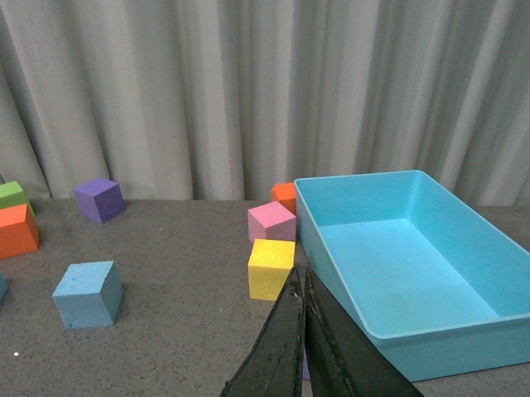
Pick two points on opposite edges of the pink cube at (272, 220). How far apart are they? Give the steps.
True span ≈ 7.7 cm
Edges: (248, 222), (296, 220)
Apparent span = √((296 − 248)² + (222 − 220)²) = 48 px
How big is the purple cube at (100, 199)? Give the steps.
True span ≈ 8.1 cm
Edges: (80, 207), (121, 192)
Apparent span = √((121 − 80)² + (207 − 192)²) = 44 px
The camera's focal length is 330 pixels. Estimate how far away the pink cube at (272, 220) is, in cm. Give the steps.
Depth = focal length × true span ÷ apparent span = 330 × 7.7 ÷ 48 = 52.9 cm
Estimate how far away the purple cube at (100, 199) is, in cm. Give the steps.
Depth = focal length × true span ÷ apparent span = 330 × 8.1 ÷ 44 = 60.8 cm
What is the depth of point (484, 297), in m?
0.450
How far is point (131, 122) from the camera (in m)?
0.628
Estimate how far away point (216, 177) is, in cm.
69.4
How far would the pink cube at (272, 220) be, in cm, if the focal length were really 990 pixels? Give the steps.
Depth = focal length × true span ÷ apparent span = 990 × 7.7 ÷ 48 = 158.8 cm
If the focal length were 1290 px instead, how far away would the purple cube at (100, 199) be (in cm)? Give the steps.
Depth = focal length × true span ÷ apparent span = 1290 × 8.1 ÷ 44 = 237.5 cm
